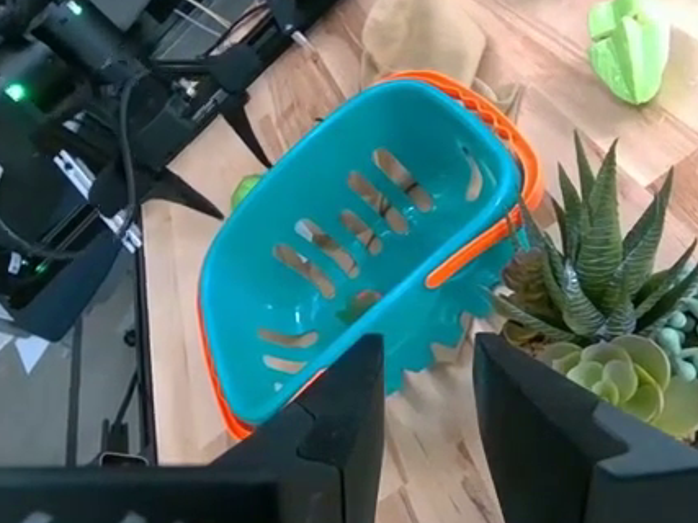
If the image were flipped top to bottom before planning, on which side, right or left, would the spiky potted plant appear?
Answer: right
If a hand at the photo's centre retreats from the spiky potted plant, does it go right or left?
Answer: left
